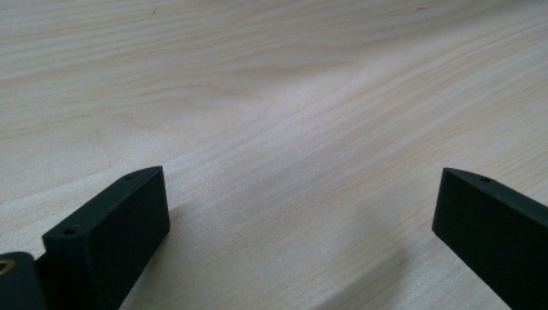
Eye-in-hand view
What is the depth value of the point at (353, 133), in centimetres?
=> About 19.0 centimetres
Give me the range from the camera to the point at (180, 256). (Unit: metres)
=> About 0.133 metres
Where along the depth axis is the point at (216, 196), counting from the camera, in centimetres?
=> About 15.3 centimetres
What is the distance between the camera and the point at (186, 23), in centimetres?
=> About 21.9 centimetres
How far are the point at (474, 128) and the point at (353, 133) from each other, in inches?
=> About 4.0 inches
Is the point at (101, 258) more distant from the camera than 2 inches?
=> Yep
